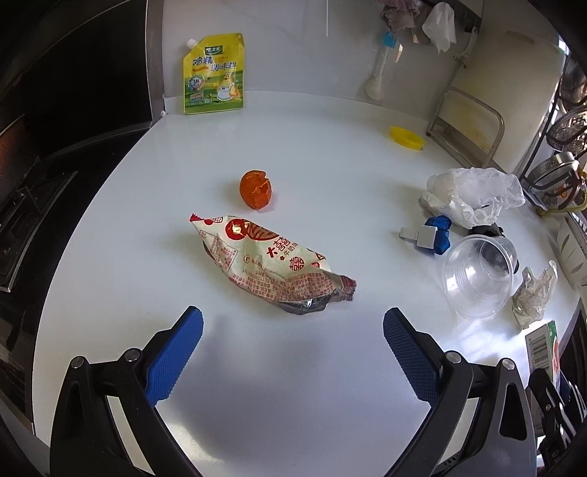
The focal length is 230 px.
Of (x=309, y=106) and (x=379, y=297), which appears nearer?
(x=379, y=297)

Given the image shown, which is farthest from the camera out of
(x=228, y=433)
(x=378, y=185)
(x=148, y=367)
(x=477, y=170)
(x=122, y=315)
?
(x=378, y=185)

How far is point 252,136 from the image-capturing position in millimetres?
311

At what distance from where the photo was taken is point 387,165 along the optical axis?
0.303 meters

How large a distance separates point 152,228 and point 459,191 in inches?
12.89

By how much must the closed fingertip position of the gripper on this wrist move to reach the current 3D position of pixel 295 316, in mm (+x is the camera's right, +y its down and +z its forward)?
(2, 12, 13)

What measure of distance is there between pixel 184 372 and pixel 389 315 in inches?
4.82

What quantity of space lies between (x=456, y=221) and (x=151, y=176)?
0.363 meters

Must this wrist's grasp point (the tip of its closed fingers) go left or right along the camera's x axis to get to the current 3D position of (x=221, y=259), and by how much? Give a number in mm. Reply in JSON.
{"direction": "left", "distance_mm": 50}

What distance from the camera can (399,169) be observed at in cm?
30.3

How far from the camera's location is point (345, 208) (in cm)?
22.0

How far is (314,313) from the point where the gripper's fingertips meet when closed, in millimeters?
24

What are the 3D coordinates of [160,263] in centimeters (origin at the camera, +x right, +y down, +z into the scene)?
(-10.5, 1.4, 15.5)

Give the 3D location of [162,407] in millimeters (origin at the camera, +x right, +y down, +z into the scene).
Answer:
(-78, 97, 91)

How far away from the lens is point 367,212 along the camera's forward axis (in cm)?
22.2

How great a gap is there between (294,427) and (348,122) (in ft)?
1.639

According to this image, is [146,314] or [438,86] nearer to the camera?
[146,314]

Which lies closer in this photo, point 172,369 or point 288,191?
point 172,369

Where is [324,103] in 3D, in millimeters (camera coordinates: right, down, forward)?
(69, -317, 426)

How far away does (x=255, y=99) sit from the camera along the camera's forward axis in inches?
15.74

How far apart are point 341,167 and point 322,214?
0.340ft

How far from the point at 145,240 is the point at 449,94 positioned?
67.5 cm

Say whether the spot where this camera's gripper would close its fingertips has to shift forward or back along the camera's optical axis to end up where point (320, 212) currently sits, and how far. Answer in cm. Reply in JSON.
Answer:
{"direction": "forward", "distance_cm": 8.1}

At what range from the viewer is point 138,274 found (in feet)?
0.477

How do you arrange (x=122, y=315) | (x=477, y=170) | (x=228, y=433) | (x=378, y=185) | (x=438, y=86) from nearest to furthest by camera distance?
(x=228, y=433) → (x=122, y=315) → (x=477, y=170) → (x=378, y=185) → (x=438, y=86)

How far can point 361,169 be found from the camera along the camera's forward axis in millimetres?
280

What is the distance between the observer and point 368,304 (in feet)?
0.508
